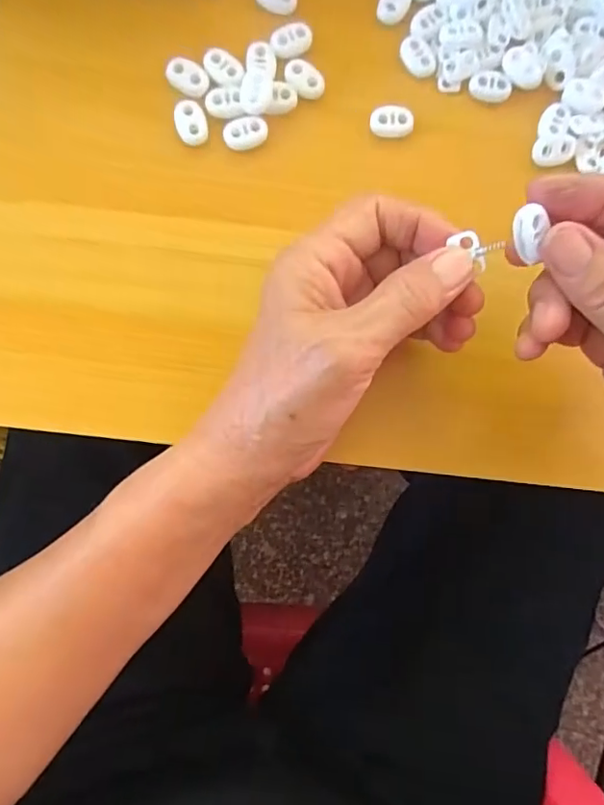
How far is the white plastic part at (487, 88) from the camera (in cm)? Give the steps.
Edge pixels: (467, 87), (512, 87)
Real size ~ 2.4 cm
Apparent size = 512 - 467 = 45 px
Focal length ~ 550 px
Distance from the camera = focal length * real size / apparent size = 550 * 2.4 / 45 = 29.3 cm
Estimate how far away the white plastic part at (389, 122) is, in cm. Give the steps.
Edge pixels: (369, 122), (414, 122)
Real size ~ 2.3 cm
Apparent size = 414 - 369 = 45 px
Distance from the camera = focal length * real size / apparent size = 550 * 2.3 / 45 = 28.1 cm
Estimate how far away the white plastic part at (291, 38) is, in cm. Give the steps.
Edge pixels: (269, 40), (312, 40)
Real size ~ 2.2 cm
Apparent size = 312 - 269 = 43 px
Distance from the camera = focal length * real size / apparent size = 550 * 2.2 / 43 = 28.1 cm
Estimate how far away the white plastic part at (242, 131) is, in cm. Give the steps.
Edge pixels: (222, 133), (268, 133)
Real size ~ 2.3 cm
Apparent size = 268 - 222 = 46 px
Distance from the camera = focal length * real size / apparent size = 550 * 2.3 / 46 = 27.5 cm
